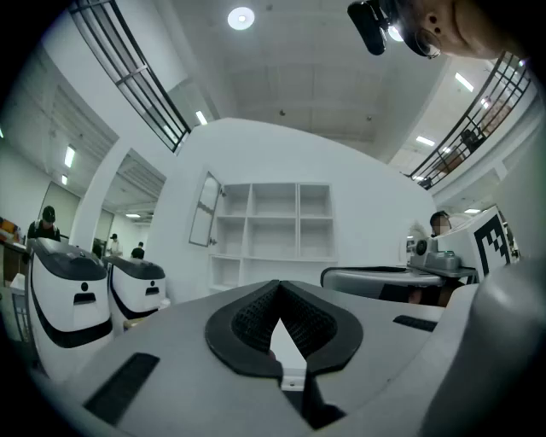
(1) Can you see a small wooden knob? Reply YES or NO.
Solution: NO
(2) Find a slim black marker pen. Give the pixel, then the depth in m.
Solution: I don't see the slim black marker pen anywhere in the frame.
(3) What's the z-distance of the door from the camera? Tell me briefly.
Solution: It's 0.88 meters away.
